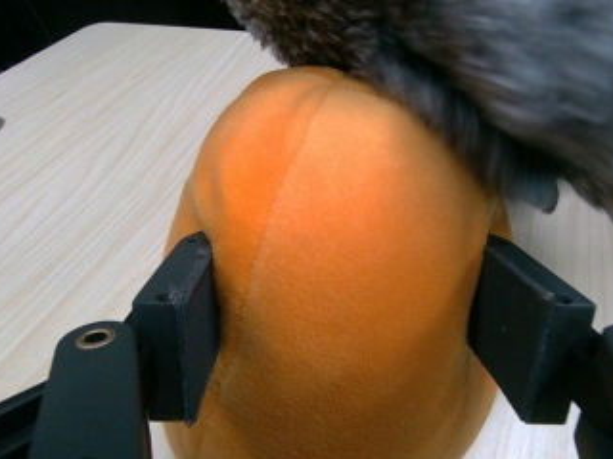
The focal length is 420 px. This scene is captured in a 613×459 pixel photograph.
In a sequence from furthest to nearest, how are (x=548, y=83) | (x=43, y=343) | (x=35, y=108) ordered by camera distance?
1. (x=35, y=108)
2. (x=43, y=343)
3. (x=548, y=83)

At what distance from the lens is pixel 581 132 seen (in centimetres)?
6.8

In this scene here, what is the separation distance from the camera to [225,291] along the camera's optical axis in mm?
83

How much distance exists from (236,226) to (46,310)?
0.205 m

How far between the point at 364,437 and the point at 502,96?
0.225 ft

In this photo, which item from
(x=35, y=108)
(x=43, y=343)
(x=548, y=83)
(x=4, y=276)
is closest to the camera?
(x=548, y=83)

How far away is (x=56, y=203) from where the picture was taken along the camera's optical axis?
0.969ft

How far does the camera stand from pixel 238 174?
8.1 cm

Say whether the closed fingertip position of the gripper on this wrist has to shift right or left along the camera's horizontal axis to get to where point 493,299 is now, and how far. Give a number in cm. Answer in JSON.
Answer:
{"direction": "right", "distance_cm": 2.9}

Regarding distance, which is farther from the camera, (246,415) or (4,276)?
(4,276)

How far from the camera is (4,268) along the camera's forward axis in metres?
0.256

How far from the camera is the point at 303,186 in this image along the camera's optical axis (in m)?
0.077

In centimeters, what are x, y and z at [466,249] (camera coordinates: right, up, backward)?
(3.3, -0.4, -8.5)

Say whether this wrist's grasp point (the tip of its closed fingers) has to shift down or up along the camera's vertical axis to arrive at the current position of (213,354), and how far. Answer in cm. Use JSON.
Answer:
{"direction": "down", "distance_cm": 1.8}

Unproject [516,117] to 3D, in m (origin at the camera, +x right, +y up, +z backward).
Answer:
(0.035, 0.019, -0.070)

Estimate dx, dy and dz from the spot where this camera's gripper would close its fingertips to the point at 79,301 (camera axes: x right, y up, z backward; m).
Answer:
(-0.137, -0.033, -0.119)

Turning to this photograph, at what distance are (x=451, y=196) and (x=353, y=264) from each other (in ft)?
0.077

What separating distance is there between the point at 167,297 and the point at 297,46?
0.054 m

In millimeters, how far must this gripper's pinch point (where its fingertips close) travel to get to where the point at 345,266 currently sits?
36

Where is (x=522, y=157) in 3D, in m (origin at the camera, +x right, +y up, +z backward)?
(0.042, 0.014, -0.080)

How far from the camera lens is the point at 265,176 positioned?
0.079 m

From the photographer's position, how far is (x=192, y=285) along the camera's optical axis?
7.2cm

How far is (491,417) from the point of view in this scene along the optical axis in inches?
6.80

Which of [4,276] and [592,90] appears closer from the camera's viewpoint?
[592,90]

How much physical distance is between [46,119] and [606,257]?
0.448m
